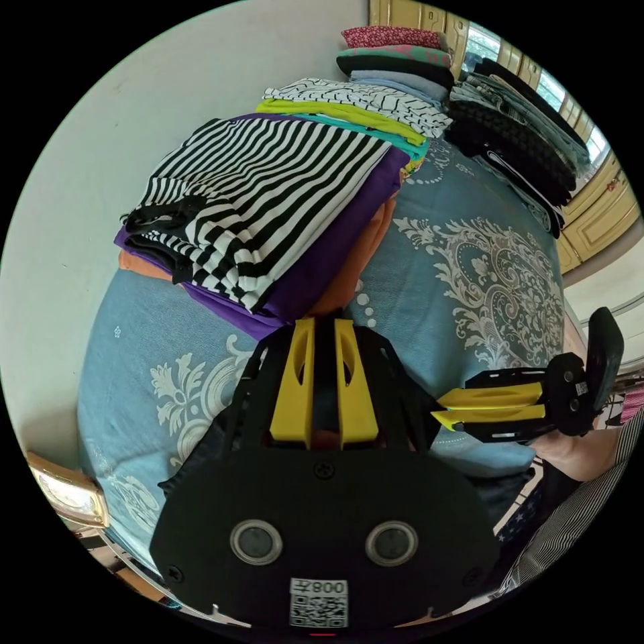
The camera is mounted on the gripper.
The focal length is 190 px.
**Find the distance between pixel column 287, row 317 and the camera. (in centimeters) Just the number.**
15.9

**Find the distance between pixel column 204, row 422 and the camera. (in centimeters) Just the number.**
20.9

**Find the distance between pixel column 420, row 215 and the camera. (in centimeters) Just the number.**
26.6

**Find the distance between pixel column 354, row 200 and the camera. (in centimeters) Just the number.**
17.3

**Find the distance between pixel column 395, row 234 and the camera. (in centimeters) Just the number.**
25.8

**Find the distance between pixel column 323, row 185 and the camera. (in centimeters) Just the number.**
15.9

